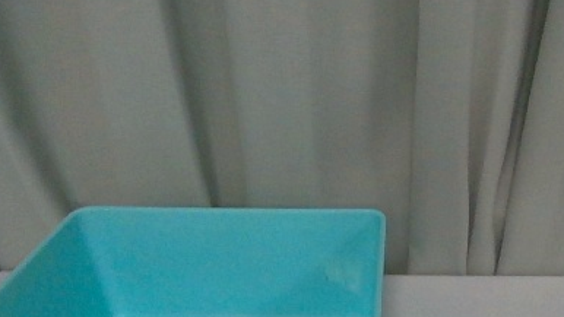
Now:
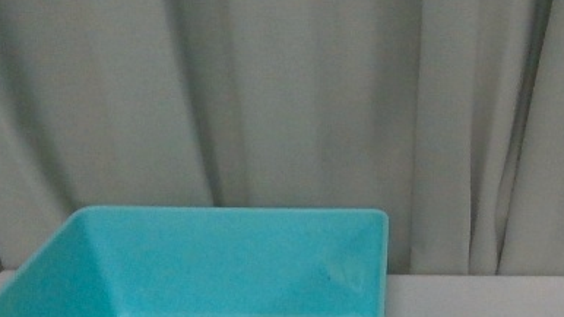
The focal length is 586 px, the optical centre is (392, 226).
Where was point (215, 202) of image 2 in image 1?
[212, 203]
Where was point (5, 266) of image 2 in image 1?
[1, 267]
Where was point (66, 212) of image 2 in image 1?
[62, 213]
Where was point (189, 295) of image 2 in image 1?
[186, 296]
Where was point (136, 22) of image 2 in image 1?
[132, 22]
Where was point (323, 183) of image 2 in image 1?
[321, 183]
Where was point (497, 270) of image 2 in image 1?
[495, 270]
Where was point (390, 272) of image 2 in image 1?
[388, 272]
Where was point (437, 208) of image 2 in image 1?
[435, 208]
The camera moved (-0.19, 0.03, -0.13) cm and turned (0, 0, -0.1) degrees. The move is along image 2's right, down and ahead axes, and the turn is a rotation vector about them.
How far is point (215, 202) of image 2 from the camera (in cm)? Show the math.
In image 1: (212, 203)
Lens distortion: small
Corrected for the turn = (212, 203) rotated by (0, 0, 0.1) degrees = (212, 203)
Disparity in x = 212 - 215 = -3 px, too small to triangulate
Depth by eye ≈ 50.0 cm
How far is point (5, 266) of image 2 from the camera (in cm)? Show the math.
In image 1: (1, 267)
Lens distortion: small
Corrected for the turn = (1, 267) rotated by (0, 0, 0.1) degrees = (1, 266)
Disparity in x = 1 - 5 = -4 px, too small to triangulate
Depth by eye ≈ 54.9 cm
